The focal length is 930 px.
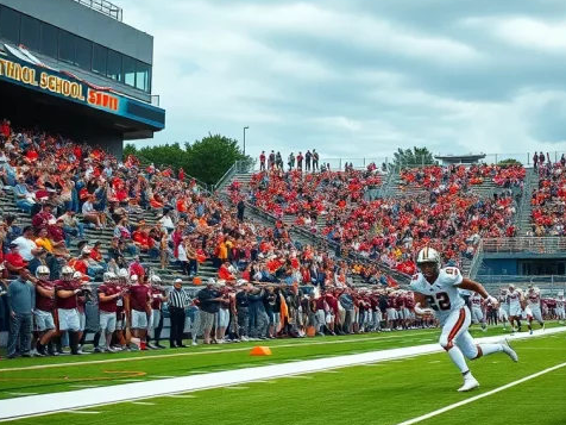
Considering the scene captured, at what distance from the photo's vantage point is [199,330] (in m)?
25.6

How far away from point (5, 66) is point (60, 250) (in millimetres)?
13409

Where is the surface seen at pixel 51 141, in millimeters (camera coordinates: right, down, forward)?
(-8807, -2722, 35742)

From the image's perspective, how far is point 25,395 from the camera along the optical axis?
38.9 ft

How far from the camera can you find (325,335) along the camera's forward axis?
1265 inches

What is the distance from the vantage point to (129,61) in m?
43.2

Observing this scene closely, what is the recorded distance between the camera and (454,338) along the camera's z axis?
12.7 metres

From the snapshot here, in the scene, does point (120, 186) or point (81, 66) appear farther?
point (81, 66)

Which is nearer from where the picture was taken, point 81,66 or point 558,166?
point 81,66

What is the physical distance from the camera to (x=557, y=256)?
53165 mm

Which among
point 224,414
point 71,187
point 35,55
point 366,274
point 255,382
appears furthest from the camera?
point 366,274

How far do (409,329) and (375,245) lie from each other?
1255cm

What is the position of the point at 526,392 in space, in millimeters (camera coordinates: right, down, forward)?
(3281, 2423, 12473)

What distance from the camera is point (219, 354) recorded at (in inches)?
815

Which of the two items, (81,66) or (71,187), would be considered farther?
(81,66)

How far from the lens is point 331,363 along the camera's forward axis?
1801 cm

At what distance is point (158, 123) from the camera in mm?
42270

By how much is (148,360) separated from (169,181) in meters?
22.0

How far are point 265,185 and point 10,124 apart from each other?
2546 cm

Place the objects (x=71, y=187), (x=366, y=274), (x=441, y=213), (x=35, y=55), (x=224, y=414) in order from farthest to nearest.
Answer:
(x=441, y=213)
(x=366, y=274)
(x=35, y=55)
(x=71, y=187)
(x=224, y=414)

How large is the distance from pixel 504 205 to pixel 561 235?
4.35 meters

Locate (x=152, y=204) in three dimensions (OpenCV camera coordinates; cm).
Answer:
(-472, -30, 3391)

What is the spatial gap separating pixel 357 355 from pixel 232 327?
6.86m
